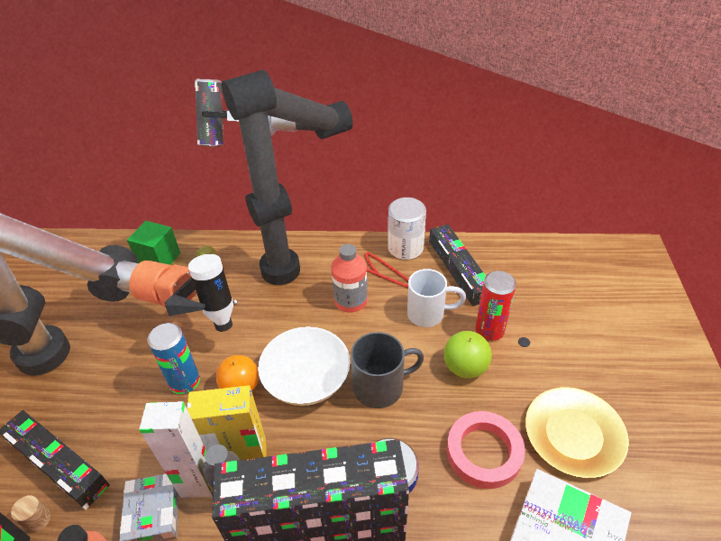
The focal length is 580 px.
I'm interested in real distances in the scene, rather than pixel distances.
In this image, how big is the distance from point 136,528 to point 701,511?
2.613 ft

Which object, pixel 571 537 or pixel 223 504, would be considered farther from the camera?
pixel 571 537

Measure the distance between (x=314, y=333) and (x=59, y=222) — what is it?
186.4 centimetres

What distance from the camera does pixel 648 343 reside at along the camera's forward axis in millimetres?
1033

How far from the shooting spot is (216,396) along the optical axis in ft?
2.622

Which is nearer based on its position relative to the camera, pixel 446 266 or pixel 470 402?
pixel 470 402

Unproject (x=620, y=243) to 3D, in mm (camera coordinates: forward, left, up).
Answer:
(1208, -540, 55)

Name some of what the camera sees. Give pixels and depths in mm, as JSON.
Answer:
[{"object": "can", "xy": [495, 305], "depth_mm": 971}, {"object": "box", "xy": [458, 261], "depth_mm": 1133}, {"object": "bottle", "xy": [350, 279], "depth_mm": 1036}]

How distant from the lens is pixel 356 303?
1.085 m

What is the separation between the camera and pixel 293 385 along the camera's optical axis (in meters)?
0.988

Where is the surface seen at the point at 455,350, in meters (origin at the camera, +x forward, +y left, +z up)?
(0.955, -0.156, -0.131)

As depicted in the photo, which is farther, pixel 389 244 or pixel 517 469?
pixel 389 244

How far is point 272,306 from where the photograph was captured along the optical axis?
111.7 centimetres

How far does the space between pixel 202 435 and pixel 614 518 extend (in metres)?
0.573

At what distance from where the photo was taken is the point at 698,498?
2.762ft

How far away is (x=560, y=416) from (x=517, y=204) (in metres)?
1.613

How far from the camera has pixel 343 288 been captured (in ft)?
3.455

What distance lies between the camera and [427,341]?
3.442 feet
